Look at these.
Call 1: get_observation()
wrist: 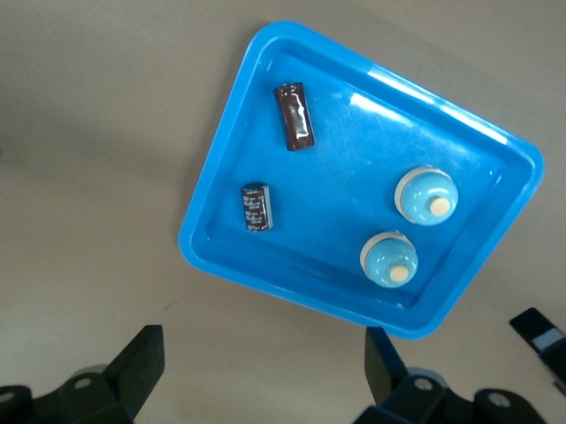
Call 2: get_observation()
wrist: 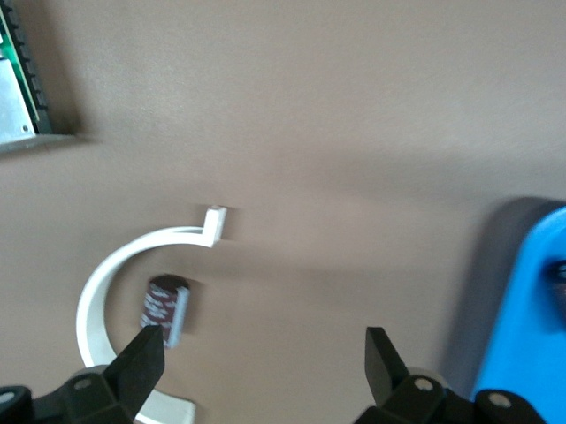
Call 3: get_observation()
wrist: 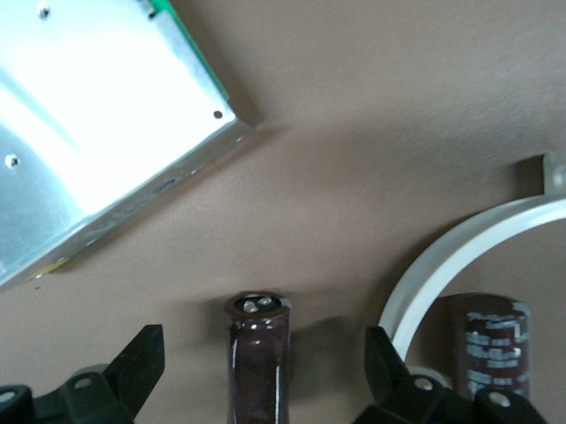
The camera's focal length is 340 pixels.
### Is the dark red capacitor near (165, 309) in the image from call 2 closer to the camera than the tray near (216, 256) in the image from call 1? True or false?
true

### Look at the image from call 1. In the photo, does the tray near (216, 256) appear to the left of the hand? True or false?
true

